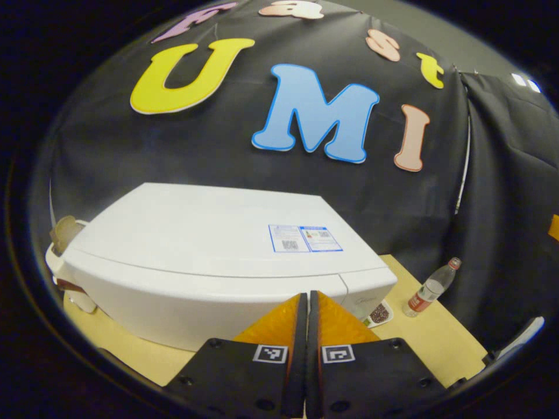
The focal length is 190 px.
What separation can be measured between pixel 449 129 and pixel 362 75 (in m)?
0.534

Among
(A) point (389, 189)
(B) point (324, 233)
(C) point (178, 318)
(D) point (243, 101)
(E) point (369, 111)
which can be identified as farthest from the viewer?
(A) point (389, 189)

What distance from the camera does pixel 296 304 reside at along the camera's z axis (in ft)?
0.381

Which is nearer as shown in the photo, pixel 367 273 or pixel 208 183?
pixel 367 273

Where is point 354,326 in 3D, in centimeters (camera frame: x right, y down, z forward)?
(4.0, 7.6, 8.0)

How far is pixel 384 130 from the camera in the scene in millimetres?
507

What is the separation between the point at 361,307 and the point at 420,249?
80.7 centimetres

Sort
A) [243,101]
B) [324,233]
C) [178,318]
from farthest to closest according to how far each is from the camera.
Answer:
[243,101]
[324,233]
[178,318]

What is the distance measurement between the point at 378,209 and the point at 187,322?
673 millimetres

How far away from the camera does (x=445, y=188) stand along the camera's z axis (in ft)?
1.999

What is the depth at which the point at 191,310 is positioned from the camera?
142 millimetres

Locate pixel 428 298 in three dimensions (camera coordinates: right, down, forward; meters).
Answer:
(0.373, 0.267, 0.309)

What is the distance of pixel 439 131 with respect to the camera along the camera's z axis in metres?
0.517

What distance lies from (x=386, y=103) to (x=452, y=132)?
446 mm

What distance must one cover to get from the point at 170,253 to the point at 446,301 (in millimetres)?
1118

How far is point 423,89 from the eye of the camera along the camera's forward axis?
448mm

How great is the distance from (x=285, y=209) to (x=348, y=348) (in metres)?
0.282

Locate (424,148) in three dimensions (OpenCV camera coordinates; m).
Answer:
(0.571, -0.290, 0.543)

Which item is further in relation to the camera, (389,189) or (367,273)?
(389,189)

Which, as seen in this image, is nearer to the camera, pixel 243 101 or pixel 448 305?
pixel 243 101

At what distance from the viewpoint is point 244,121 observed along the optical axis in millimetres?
439

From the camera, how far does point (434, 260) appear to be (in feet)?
2.339

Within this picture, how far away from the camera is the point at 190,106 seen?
36.3 centimetres
